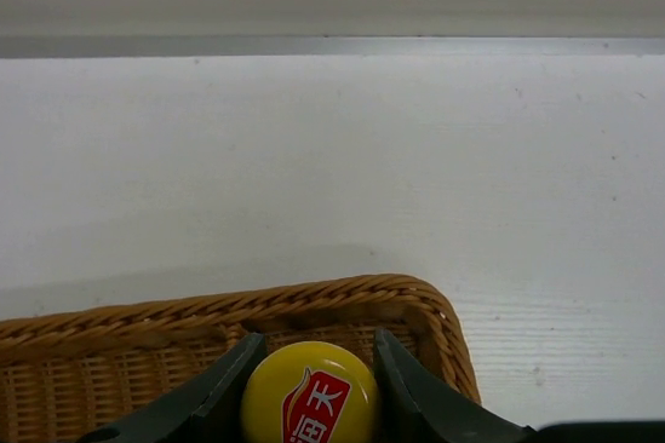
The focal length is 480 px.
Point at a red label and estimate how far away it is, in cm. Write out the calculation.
Position in the image: (313, 407)
Edge pixels: (283, 402), (334, 424)
Size in the image = sqrt((334 - 283)^2 + (424 - 402)^2) = 56 px
Real size: about 1.2 cm
Distance = focal length * real size / size in the image = 480 * 1.2 / 56 = 10.3 cm
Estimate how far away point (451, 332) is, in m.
0.26
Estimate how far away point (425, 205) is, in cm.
34.2
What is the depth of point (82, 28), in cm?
38.8
